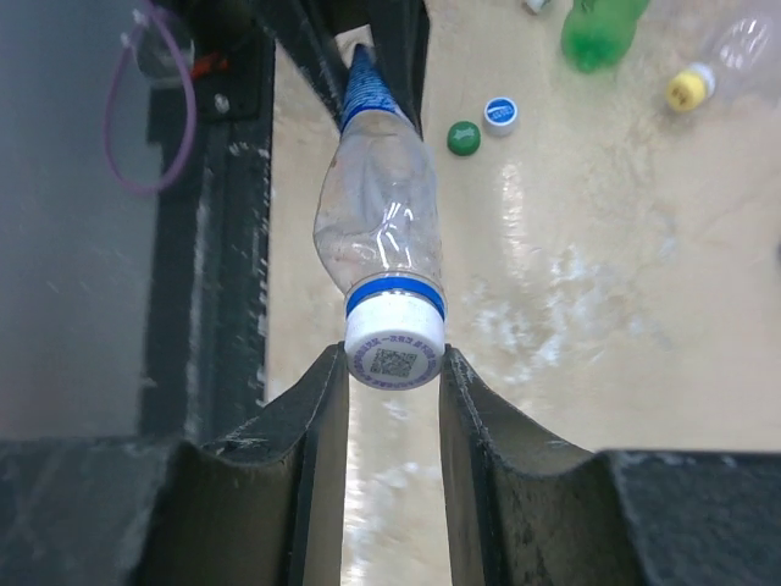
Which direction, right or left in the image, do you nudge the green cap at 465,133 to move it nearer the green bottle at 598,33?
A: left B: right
B: right
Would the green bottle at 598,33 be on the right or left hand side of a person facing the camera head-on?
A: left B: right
A: left
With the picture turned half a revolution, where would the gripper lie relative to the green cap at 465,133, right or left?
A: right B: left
A: right
